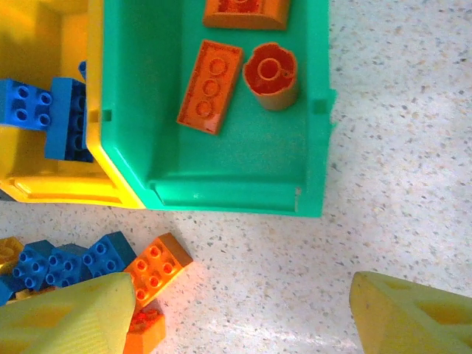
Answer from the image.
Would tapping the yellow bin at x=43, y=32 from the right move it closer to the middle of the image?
No

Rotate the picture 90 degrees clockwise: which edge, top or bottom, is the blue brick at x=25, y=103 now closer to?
Top

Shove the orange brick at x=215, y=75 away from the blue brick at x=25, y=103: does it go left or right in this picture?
Right

